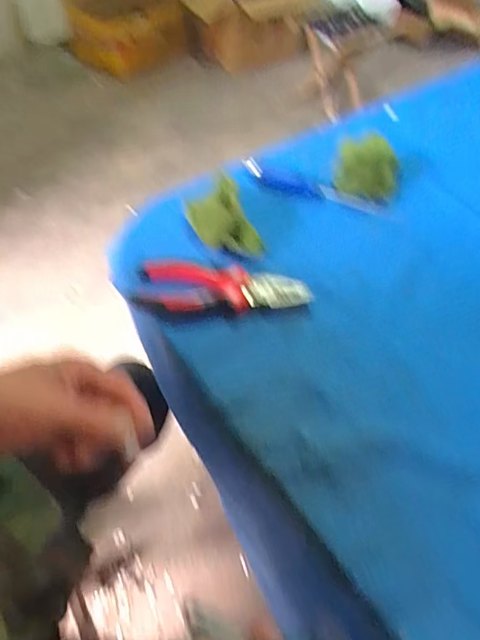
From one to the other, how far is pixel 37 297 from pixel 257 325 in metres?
1.14

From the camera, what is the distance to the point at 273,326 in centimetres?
39.2

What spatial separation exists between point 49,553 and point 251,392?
28.6cm

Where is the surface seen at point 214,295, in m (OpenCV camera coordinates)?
(-0.023, -0.022, 0.396)

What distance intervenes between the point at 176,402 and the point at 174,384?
30 mm

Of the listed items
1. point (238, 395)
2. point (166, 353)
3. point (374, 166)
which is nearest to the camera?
point (238, 395)

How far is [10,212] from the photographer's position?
4.421 feet

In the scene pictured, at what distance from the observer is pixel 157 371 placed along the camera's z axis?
16.99 inches

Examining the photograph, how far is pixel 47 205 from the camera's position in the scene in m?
1.35

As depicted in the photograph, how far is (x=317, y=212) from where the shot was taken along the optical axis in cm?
48.0

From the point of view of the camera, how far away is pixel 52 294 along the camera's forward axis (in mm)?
1330

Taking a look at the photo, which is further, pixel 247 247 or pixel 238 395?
pixel 247 247

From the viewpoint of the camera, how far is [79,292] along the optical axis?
4.392ft

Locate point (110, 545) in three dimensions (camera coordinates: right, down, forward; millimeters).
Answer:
(-248, 431, 843)

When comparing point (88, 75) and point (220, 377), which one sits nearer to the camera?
point (220, 377)

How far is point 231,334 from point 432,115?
472 millimetres

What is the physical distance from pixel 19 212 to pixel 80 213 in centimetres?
18.4

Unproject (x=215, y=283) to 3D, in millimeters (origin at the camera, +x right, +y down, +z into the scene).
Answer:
(-22, -33, 399)

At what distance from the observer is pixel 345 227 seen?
47.3cm

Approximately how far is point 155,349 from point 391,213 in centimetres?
30.0

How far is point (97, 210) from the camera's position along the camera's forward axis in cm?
137.1

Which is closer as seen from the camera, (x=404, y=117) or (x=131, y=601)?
(x=404, y=117)

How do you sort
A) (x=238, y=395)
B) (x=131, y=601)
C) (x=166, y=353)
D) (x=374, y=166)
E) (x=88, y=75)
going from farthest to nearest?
(x=88, y=75), (x=131, y=601), (x=374, y=166), (x=166, y=353), (x=238, y=395)
